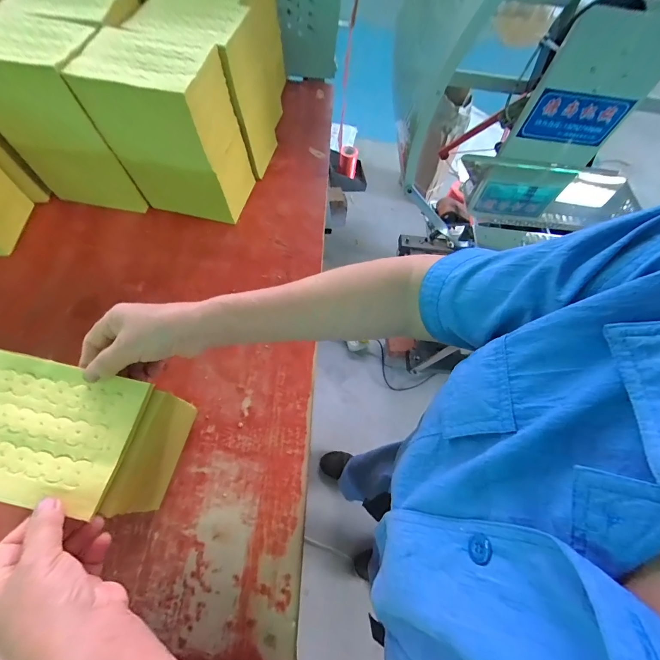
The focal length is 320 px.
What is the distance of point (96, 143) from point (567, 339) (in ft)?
2.076

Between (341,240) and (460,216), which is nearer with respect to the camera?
(460,216)

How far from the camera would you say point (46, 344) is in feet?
1.538

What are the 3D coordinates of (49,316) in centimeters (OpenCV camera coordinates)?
(-42.2, -2.0, 48.1)

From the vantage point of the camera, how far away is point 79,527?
27.7cm

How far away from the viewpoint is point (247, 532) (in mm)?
377

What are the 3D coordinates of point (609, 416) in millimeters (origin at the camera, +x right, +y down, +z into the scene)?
(151, 47, 172)

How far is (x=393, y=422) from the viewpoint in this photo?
1.433 metres

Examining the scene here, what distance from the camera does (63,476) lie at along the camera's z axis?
0.279 meters

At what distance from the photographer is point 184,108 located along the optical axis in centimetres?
40.2

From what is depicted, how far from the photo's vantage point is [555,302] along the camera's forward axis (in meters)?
0.219

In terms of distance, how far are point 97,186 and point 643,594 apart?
760 millimetres

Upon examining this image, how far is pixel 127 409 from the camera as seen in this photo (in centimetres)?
30.7

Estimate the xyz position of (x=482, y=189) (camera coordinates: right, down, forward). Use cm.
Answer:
(49.7, -46.1, 104.3)

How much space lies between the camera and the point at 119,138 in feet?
1.517

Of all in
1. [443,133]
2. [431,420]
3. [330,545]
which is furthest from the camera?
[443,133]

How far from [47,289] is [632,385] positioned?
0.680m

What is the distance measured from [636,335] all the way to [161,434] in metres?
0.404

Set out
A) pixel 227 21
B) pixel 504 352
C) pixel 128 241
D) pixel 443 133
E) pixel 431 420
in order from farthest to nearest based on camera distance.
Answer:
pixel 443 133 → pixel 128 241 → pixel 227 21 → pixel 431 420 → pixel 504 352

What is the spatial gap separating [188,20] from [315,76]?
0.542 metres

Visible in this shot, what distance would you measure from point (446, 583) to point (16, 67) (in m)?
0.689

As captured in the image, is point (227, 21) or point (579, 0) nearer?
point (227, 21)

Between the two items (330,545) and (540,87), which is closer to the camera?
(540,87)
